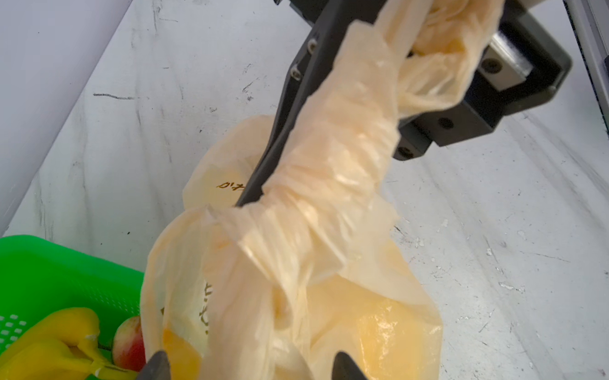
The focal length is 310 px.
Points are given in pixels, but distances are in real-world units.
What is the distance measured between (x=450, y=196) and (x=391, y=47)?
13.29 inches

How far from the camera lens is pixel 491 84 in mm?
123

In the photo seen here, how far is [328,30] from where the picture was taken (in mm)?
96

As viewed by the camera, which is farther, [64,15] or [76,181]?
[64,15]

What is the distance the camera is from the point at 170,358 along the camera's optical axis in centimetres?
9.5

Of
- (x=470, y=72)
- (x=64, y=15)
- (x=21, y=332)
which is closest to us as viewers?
(x=470, y=72)

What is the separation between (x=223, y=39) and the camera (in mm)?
496

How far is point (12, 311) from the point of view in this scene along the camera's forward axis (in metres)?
0.262

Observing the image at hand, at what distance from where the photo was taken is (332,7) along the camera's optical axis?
9.7cm

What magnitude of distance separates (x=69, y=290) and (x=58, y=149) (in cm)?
22.3

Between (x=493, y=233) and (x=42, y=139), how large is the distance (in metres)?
0.590

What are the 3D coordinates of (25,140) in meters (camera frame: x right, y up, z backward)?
(-0.385, 0.065, -0.370)

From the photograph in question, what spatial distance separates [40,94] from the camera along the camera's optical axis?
0.389 m

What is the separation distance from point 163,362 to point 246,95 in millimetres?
407

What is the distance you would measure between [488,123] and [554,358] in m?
0.291

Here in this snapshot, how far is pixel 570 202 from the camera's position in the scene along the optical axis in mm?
386

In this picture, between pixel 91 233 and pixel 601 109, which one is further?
pixel 601 109

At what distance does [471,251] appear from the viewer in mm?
356

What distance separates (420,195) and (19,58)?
532 mm

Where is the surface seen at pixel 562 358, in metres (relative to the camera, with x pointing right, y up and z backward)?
(0.224, -0.140, -0.316)

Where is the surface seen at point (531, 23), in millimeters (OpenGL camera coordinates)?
(68, 48, -109)

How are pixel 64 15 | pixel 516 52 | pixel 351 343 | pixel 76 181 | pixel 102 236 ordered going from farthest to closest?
pixel 64 15
pixel 76 181
pixel 102 236
pixel 351 343
pixel 516 52

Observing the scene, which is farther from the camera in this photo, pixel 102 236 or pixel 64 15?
pixel 64 15
